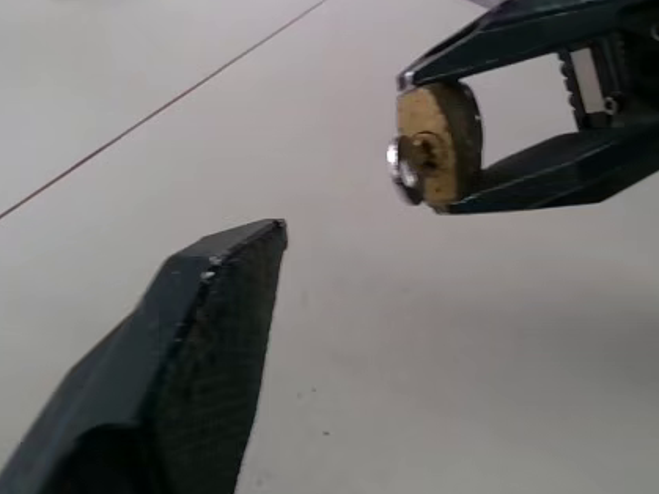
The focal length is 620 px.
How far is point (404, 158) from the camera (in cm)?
13.1
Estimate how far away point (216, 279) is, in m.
0.072
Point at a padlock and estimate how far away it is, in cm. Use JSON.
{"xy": [441, 140], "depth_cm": 12.7}
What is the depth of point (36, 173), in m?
0.241
